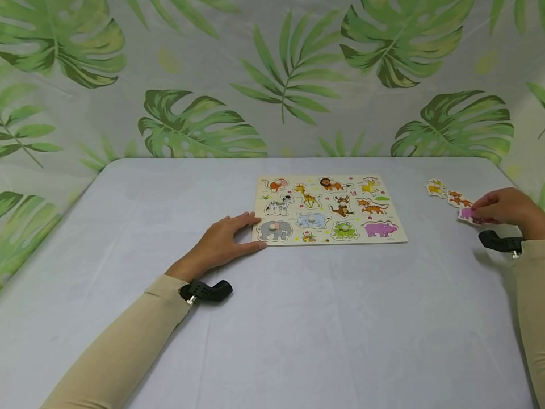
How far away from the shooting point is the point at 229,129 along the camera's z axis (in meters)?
0.670

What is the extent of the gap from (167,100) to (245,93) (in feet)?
0.566

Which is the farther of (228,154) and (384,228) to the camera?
(228,154)

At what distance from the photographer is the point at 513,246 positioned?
394 mm

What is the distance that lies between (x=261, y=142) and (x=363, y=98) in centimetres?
26.7

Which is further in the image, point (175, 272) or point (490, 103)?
point (490, 103)

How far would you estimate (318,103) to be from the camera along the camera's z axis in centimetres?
59.5

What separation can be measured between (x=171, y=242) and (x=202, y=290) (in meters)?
0.161

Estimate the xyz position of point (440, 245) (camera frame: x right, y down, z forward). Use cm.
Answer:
(31.7, 8.6, 48.9)

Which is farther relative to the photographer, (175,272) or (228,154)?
(228,154)

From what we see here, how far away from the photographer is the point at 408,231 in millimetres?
515

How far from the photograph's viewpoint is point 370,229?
52.6cm

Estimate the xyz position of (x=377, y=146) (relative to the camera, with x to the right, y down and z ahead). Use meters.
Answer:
(0.269, -0.166, 0.685)

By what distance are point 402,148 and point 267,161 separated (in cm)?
35.4

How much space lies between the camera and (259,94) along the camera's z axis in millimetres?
591

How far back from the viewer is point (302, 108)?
0.604 metres

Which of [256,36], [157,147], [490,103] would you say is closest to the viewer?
[256,36]

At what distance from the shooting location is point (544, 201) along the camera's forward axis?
0.530 metres

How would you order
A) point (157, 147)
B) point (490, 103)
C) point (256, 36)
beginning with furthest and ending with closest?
point (157, 147) → point (490, 103) → point (256, 36)

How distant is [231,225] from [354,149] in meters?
0.403

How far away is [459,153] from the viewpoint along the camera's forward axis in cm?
68.7

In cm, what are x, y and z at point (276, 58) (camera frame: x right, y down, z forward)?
(0.8, -31.0, 52.9)

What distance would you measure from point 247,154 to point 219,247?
35.5 cm
